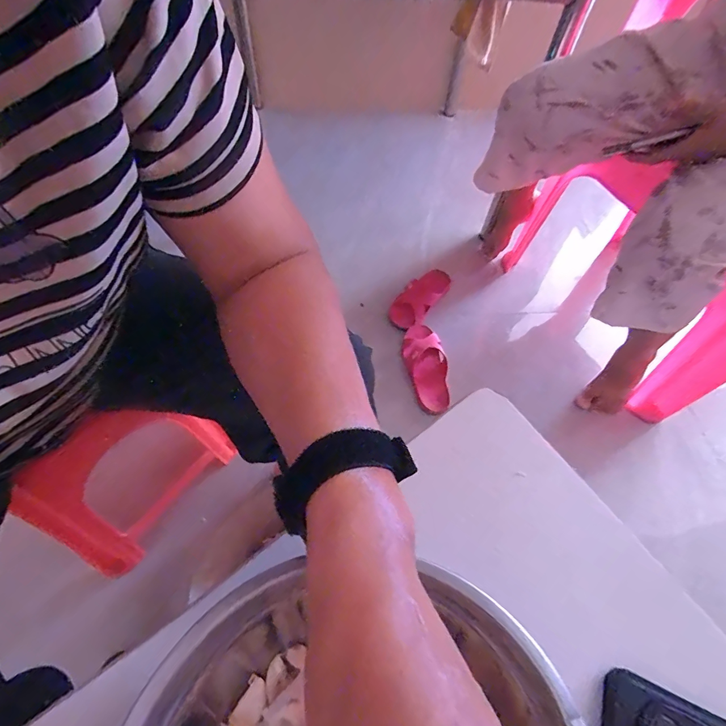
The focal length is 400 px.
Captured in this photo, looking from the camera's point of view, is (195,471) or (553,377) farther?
(553,377)

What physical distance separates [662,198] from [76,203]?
64.6 centimetres

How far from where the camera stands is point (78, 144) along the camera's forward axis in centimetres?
16.3

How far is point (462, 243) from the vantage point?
3.963 feet

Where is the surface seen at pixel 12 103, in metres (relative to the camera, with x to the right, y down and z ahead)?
(-0.130, -0.096, 0.148)

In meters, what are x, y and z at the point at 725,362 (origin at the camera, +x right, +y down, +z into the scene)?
(0.716, -0.002, 0.790)

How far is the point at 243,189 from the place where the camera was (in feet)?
0.763

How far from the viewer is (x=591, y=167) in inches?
29.23

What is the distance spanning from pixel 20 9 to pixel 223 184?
3.90 inches

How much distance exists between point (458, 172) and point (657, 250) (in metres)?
0.786

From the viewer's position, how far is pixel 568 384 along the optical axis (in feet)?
3.526

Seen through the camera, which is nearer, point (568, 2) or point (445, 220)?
point (568, 2)

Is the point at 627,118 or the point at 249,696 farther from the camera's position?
the point at 627,118

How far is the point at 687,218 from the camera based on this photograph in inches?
19.29

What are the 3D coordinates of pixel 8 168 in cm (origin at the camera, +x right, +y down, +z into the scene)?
(-14.3, -7.8, 16.1)

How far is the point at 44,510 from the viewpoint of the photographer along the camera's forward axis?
1.640ft

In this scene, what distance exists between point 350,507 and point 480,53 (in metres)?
1.341

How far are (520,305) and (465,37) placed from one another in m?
0.793

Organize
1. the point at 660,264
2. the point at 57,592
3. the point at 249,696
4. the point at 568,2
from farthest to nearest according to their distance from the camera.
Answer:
1. the point at 568,2
2. the point at 57,592
3. the point at 660,264
4. the point at 249,696

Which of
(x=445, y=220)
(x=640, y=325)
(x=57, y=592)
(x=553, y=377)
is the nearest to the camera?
(x=640, y=325)

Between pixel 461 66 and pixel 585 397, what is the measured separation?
104.6 cm

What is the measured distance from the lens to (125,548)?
60.8 cm

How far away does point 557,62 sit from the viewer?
74.6 centimetres
